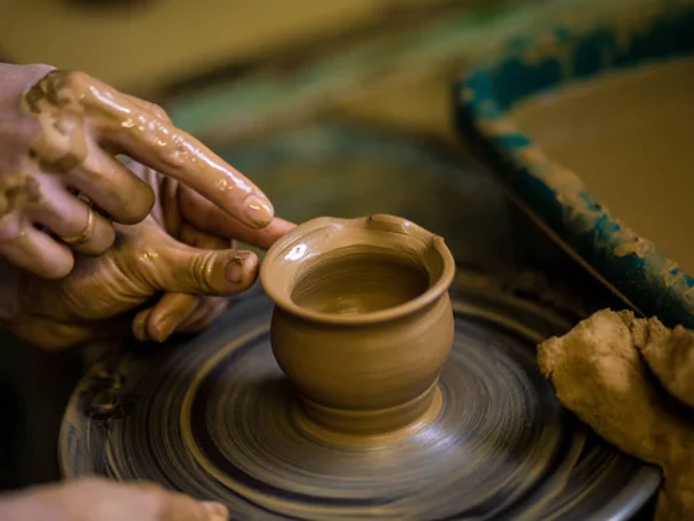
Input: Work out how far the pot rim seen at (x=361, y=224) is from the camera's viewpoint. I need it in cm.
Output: 63.0 centimetres
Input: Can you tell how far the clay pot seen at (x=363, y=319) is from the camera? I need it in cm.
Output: 55.7 centimetres
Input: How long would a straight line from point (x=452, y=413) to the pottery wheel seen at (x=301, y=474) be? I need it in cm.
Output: 7.6 centimetres
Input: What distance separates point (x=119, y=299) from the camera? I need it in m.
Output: 0.639 metres
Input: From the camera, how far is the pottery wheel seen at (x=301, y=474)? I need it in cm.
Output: 58.0 centimetres
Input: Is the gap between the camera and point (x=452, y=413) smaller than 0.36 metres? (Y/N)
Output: N
